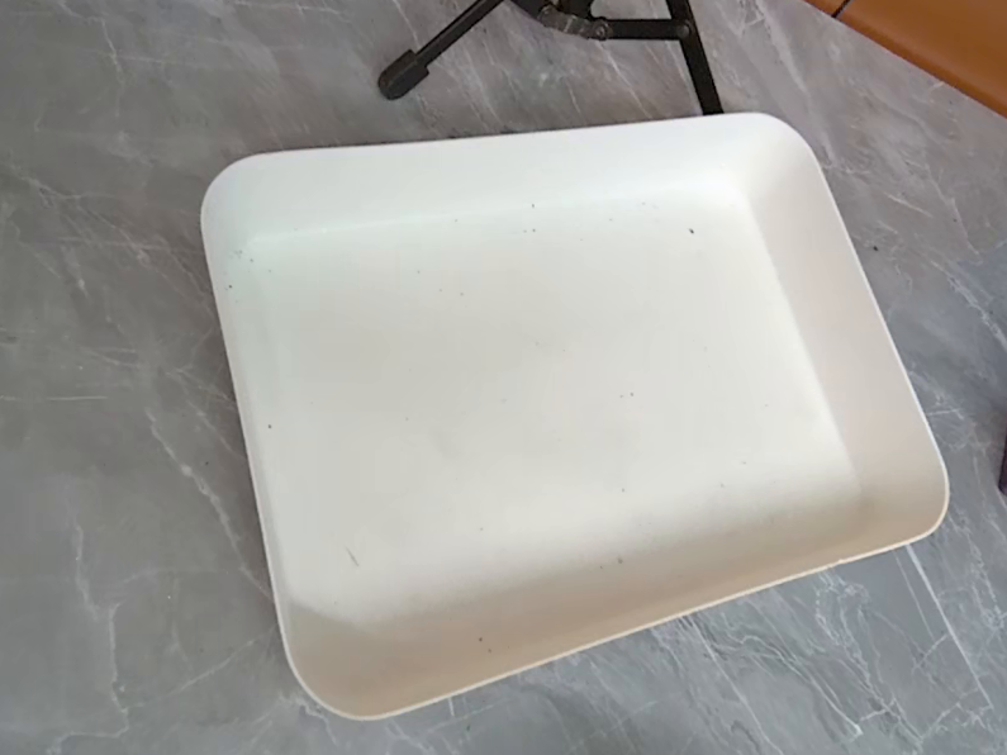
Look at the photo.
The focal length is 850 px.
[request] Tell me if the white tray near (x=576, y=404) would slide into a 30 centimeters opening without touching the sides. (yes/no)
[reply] yes
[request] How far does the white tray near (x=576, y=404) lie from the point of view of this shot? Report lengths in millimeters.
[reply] 357 millimeters
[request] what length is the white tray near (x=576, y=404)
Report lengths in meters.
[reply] 0.274 meters
